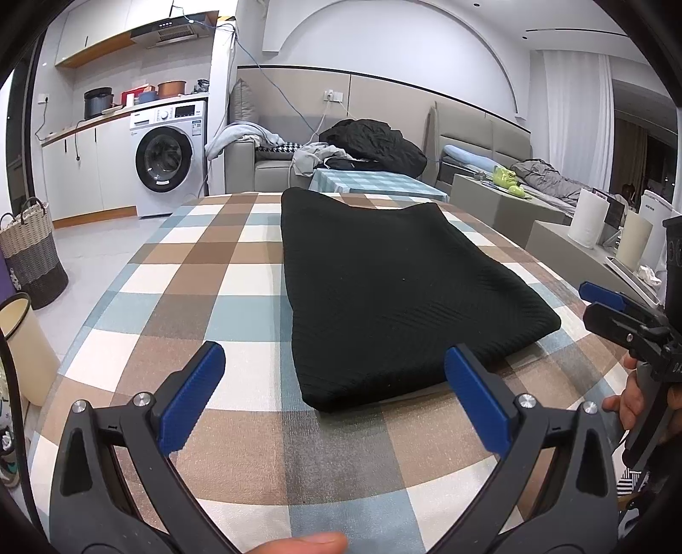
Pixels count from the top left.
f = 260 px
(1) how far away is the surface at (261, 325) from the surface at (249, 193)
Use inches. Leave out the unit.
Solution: 18.9
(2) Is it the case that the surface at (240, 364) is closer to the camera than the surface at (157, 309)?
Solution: Yes.
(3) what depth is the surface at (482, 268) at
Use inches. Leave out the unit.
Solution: 11.6
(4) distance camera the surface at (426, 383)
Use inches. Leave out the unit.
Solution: 6.8
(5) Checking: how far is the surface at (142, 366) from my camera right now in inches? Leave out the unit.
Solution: 6.5
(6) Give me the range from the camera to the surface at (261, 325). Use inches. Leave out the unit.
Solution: 9.1
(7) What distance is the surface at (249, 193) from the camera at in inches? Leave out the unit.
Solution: 24.4
